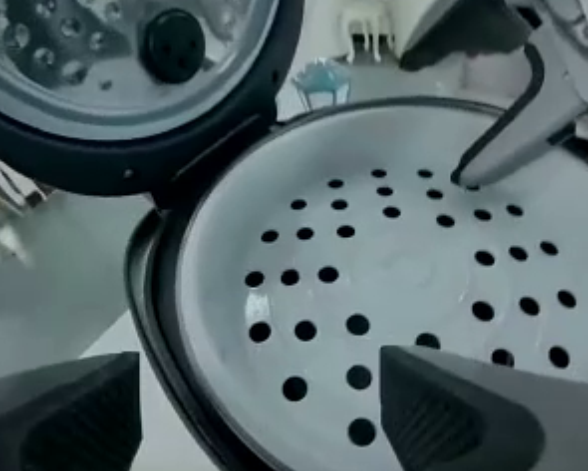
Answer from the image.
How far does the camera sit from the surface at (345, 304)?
around 0.135 m
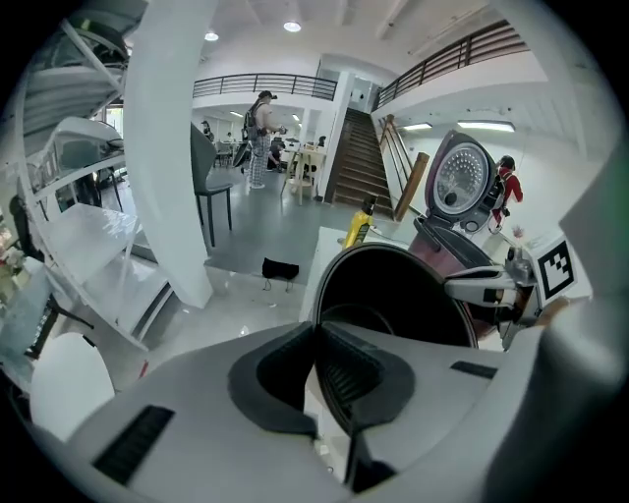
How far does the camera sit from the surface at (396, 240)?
around 1.866 m
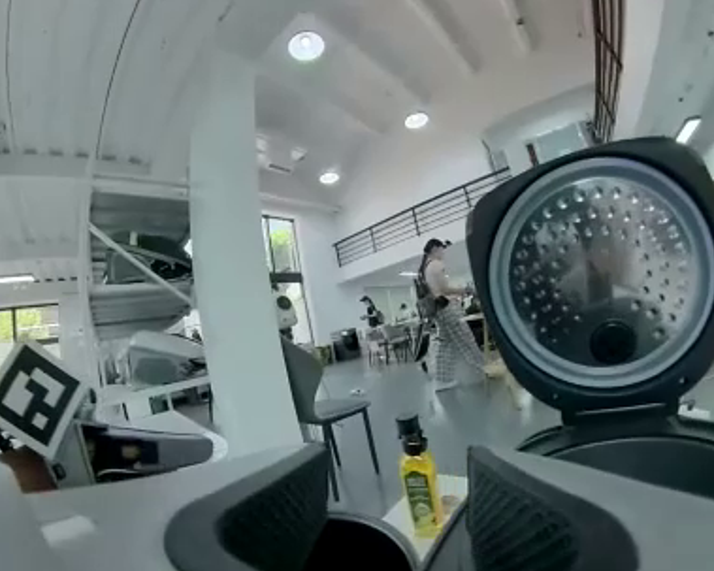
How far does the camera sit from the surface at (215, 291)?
around 1.071 m
